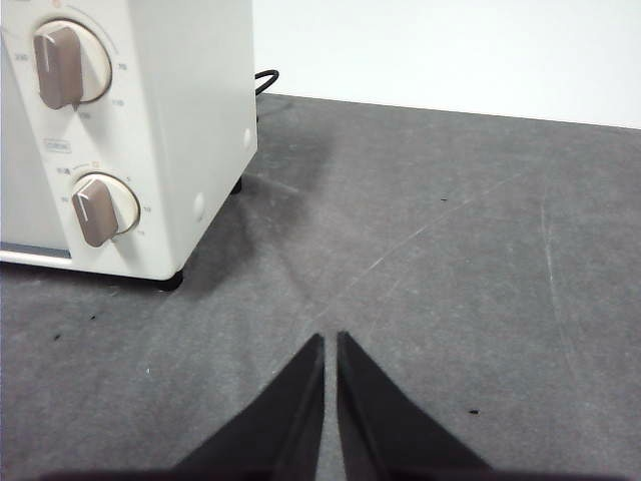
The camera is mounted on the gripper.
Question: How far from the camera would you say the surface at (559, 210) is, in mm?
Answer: 433 millimeters

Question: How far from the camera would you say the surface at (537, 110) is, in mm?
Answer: 647 millimeters

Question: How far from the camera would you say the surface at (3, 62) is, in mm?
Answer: 211 millimeters

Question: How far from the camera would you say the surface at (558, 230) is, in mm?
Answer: 402 millimeters

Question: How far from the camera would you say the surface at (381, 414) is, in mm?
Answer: 79 millimeters

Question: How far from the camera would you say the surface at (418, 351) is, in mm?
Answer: 276 millimeters

